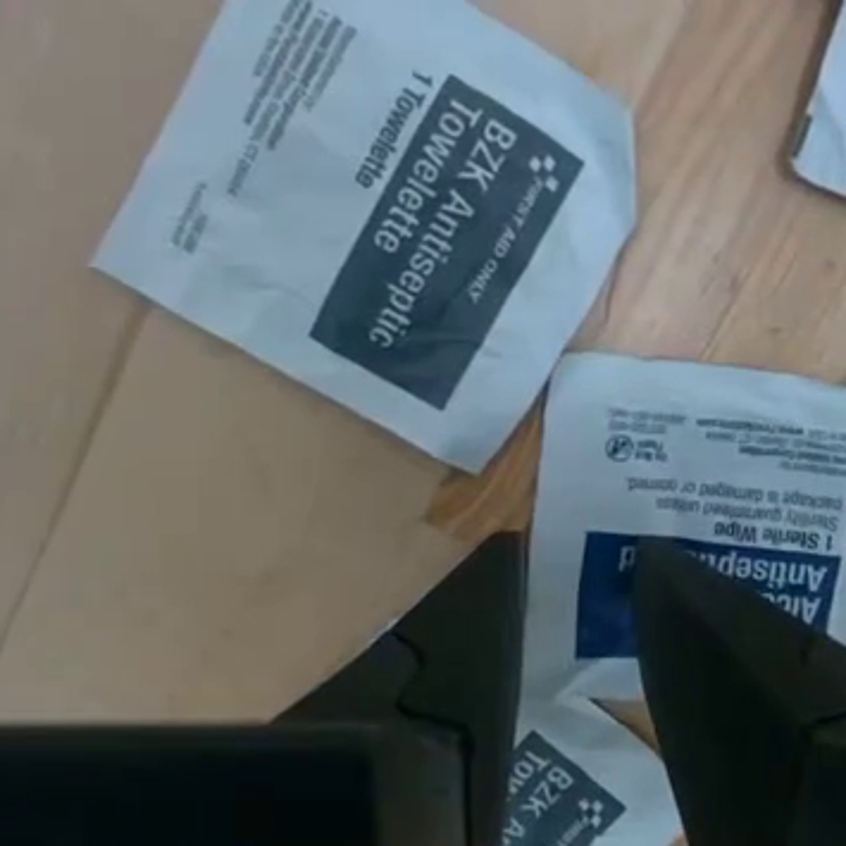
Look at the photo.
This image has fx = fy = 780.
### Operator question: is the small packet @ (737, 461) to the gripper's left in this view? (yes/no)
No

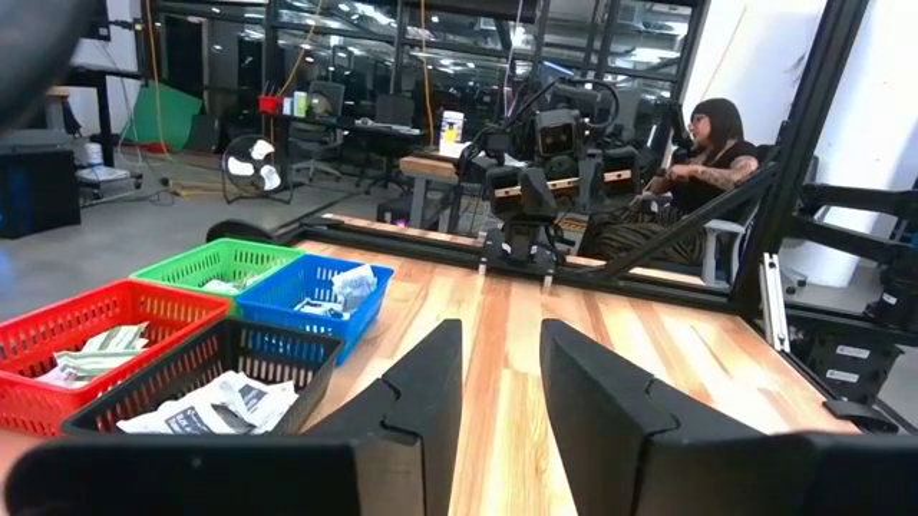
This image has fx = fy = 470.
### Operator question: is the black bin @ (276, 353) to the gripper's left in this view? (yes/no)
Yes

